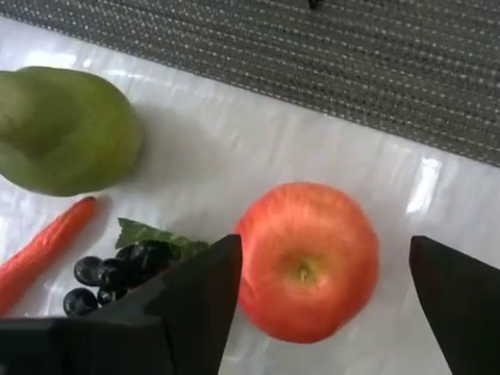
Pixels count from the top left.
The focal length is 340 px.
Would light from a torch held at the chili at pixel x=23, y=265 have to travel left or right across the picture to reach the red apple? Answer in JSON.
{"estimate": "right"}
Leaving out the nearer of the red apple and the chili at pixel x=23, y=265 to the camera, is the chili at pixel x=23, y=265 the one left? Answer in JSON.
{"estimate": "yes"}
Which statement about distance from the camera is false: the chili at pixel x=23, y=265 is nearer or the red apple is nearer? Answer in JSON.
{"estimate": "the chili is nearer"}
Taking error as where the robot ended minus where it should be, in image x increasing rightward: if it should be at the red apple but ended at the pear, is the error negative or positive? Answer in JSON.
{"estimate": "negative"}
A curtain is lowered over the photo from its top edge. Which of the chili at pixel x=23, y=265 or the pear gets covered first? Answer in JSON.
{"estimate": "the pear"}
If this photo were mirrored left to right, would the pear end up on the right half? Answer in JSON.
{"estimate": "yes"}
